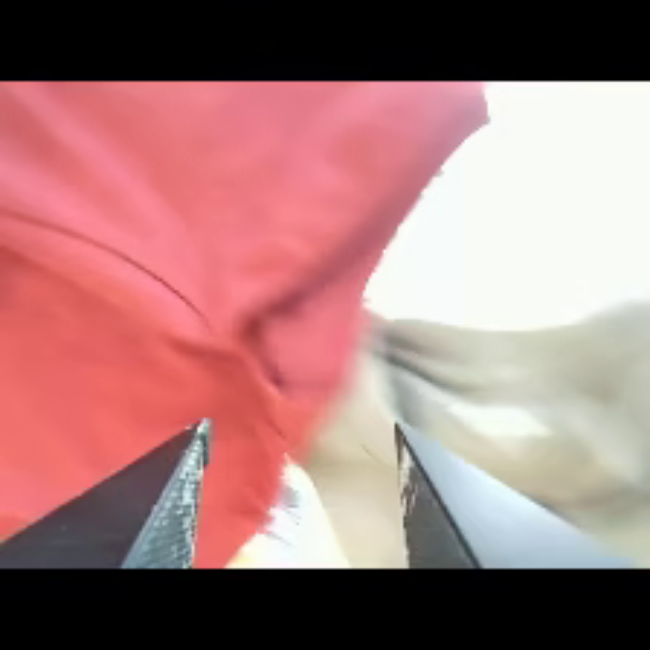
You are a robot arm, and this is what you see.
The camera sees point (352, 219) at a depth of 10.9 inches.
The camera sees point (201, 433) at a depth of 6.2 inches.
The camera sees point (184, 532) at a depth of 5.7 inches.
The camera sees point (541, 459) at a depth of 11.1 inches.
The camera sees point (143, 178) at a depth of 10.9 inches.
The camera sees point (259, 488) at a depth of 13.5 inches.
